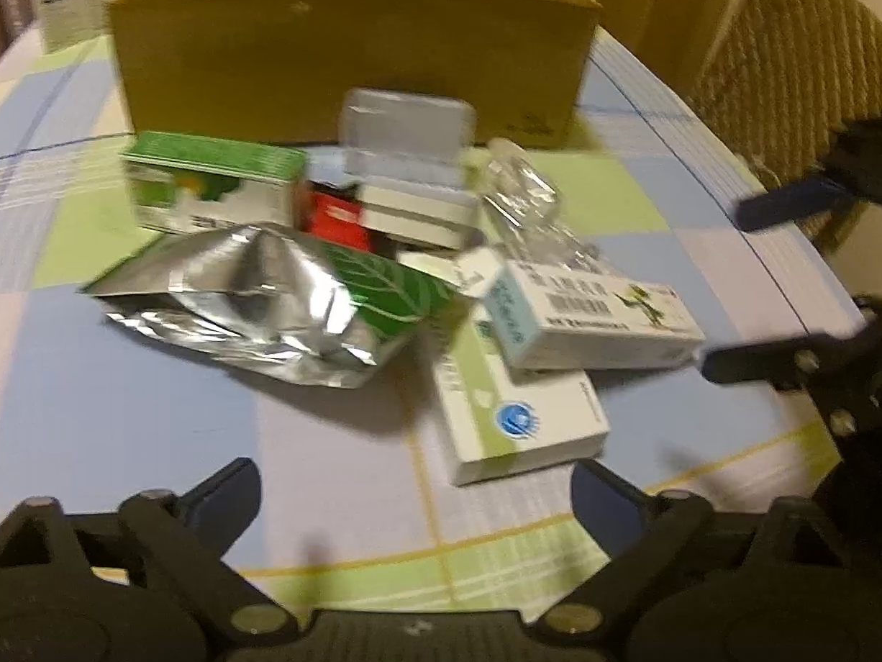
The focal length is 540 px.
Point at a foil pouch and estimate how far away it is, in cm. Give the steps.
Position in the image: (269, 300)
Opposite edges: (246, 368), (287, 229)
Apparent size = sqrt((287 - 246)**2 + (368 - 229)**2) = 145 px
Real size ~ 6.9 cm
Distance from the camera = focal length * real size / apparent size = 540 * 6.9 / 145 = 25.7 cm
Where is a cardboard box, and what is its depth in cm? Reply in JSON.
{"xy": [244, 33], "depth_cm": 28.8}
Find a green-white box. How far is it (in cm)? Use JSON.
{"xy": [189, 183], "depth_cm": 28.4}
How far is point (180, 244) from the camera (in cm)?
25.6
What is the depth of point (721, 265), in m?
0.360
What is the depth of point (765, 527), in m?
0.075
